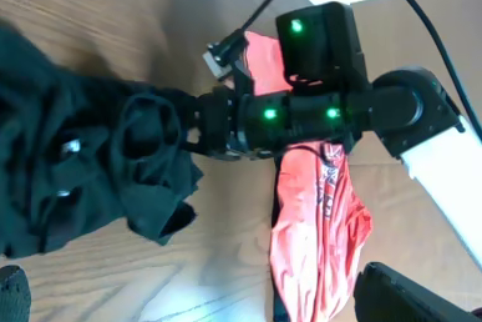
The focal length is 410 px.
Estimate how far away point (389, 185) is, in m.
0.959
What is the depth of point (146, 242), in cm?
47.1
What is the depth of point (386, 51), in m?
0.968
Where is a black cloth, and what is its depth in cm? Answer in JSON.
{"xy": [6, 151], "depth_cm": 30.0}
